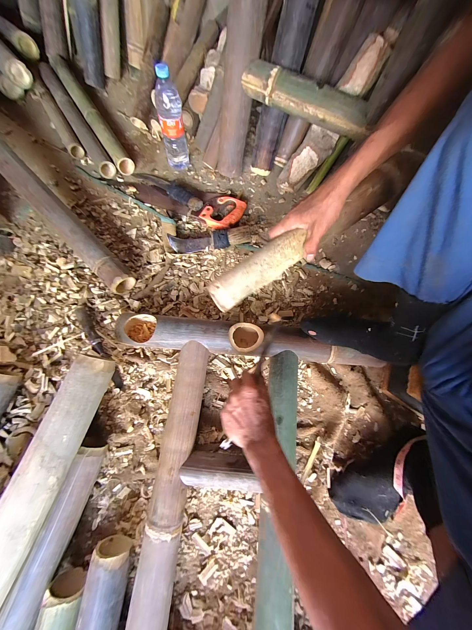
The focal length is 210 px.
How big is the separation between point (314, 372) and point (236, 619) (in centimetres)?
47.4

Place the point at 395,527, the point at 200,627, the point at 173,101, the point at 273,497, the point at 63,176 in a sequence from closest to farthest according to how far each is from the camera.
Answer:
the point at 273,497
the point at 200,627
the point at 395,527
the point at 173,101
the point at 63,176

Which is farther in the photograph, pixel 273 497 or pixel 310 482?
pixel 310 482

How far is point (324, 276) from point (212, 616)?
0.76 meters

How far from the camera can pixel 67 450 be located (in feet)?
1.21

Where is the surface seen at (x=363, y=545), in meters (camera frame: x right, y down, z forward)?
(0.254, 0.459, 0.421)

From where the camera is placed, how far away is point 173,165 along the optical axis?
2.285 ft

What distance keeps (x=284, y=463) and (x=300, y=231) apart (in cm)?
38.5

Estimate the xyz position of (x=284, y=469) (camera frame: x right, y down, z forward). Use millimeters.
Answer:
(69, 221, 303)

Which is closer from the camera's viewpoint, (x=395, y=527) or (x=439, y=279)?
(x=439, y=279)

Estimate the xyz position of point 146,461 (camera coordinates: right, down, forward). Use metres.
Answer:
(-0.194, 0.316, 0.458)

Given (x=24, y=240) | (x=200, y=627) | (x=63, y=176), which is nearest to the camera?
(x=200, y=627)

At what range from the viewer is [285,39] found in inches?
18.07

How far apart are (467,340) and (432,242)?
0.472ft

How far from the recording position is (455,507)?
0.897 ft

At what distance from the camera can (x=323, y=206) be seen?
343mm

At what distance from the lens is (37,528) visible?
1.147ft

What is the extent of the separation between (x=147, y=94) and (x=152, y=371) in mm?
901

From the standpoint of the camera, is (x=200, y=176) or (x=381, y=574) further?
(x=200, y=176)

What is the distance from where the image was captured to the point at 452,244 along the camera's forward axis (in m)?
0.21

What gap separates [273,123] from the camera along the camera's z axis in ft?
1.89

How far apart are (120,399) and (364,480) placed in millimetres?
551

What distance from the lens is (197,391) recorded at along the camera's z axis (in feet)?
1.48
